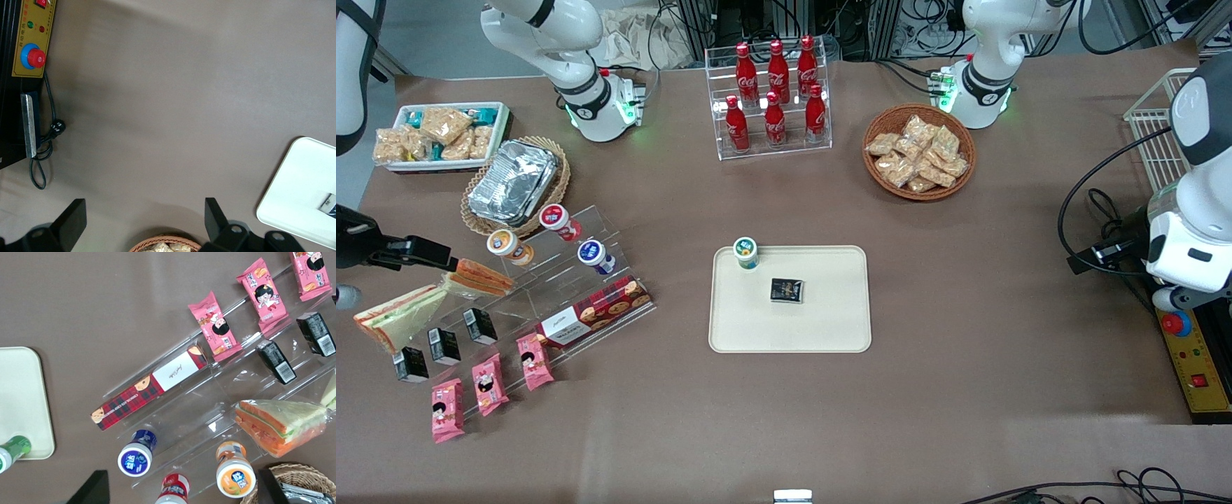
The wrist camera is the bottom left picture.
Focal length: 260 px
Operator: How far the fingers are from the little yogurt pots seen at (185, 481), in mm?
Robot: My estimate: 322mm.
